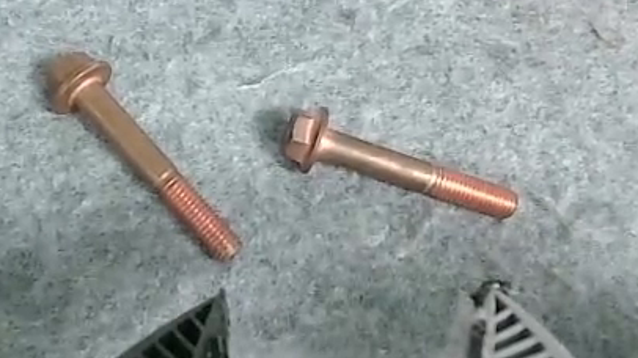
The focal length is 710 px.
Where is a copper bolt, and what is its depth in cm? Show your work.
Position in the image: (77, 77)
Edge pixels: (53, 61), (222, 218)
Size in the image = √((222 − 53)² + (218 − 61)²) = 231 px
True size ≈ 6.9 cm
Depth = focal length × true size / size in the image = 710 × 6.9 / 231 = 21.2 cm
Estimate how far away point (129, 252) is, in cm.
20.4
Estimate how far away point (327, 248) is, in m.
0.21
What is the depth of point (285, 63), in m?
0.23
